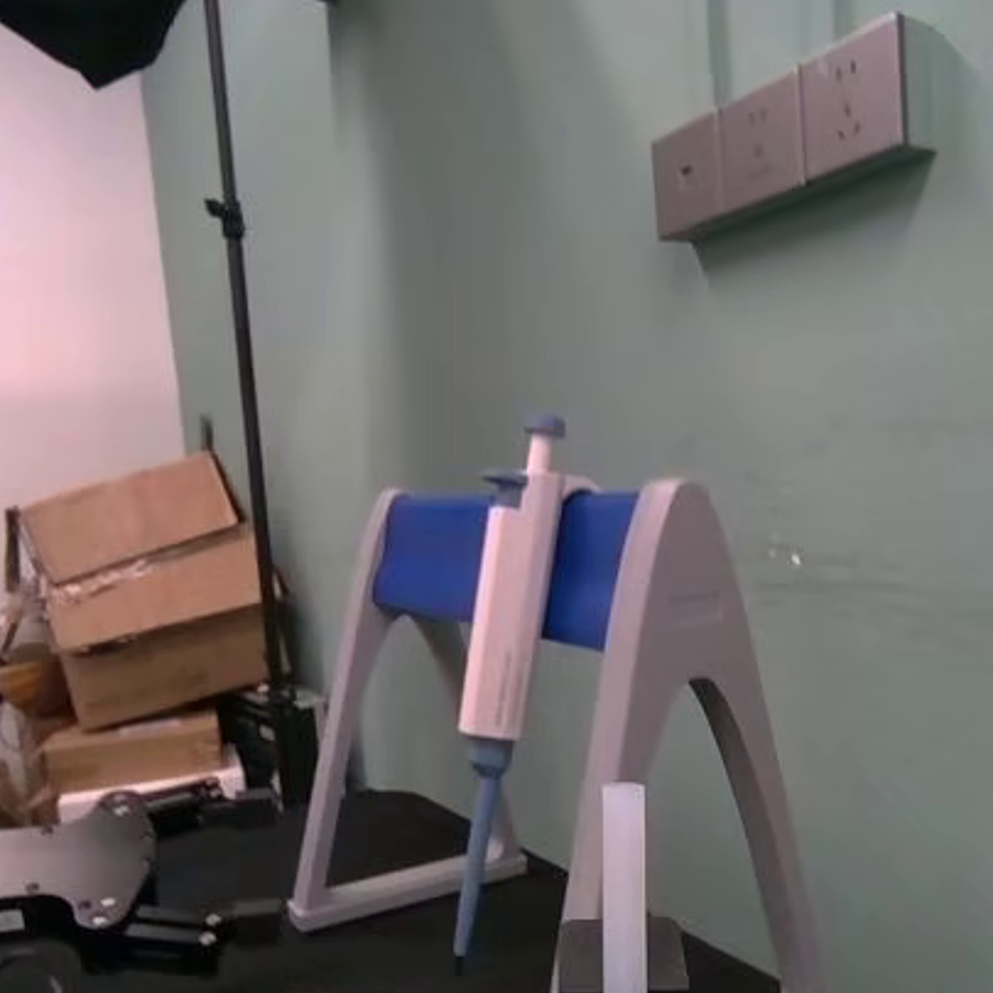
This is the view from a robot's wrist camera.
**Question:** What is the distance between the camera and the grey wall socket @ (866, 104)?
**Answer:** 66.7 centimetres.

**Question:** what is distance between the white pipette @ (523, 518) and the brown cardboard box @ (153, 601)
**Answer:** 149.9 centimetres.

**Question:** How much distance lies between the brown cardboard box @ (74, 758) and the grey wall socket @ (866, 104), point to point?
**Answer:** 159.3 centimetres.

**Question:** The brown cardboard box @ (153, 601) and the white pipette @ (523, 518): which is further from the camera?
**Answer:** The brown cardboard box.

